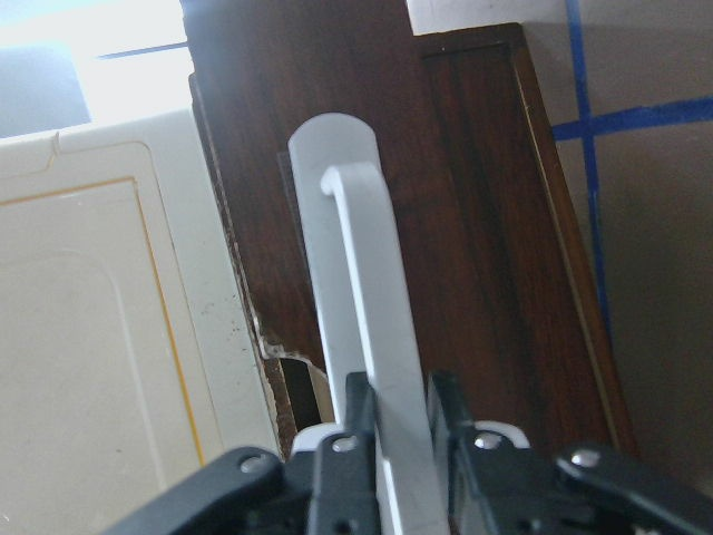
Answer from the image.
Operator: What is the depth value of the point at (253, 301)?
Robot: approximately 16.9 cm
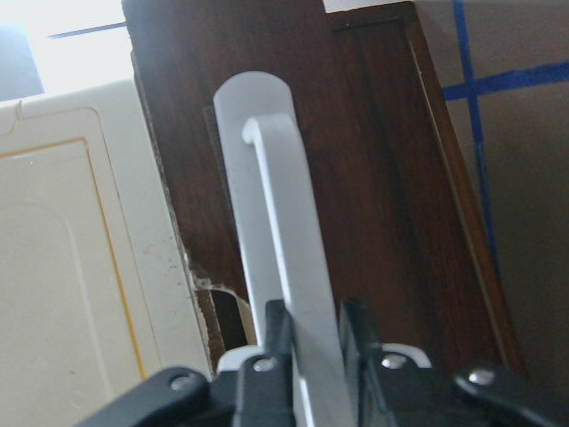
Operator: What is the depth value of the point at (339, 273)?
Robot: approximately 26.7 cm
